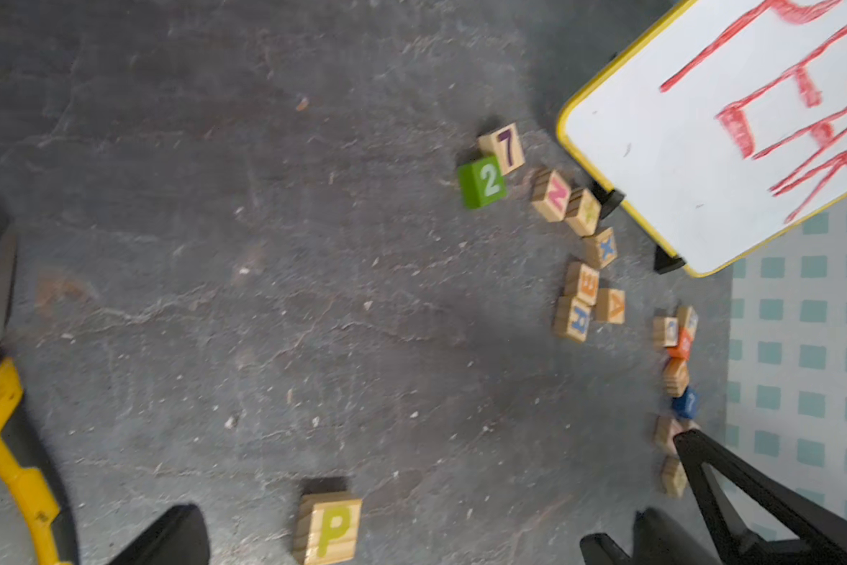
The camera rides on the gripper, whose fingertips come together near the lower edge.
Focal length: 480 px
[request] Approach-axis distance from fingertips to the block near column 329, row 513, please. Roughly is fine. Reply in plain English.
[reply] Depth-wise, along the approach, the block near column 329, row 513 lies in front of the fingers by 11 centimeters.
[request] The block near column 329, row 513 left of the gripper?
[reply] yep
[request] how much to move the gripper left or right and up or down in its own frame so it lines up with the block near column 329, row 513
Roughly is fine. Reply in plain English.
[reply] The sideways and vertical offset from the gripper's axis to the block near column 329, row 513 is 4 centimeters left and 13 centimeters down.
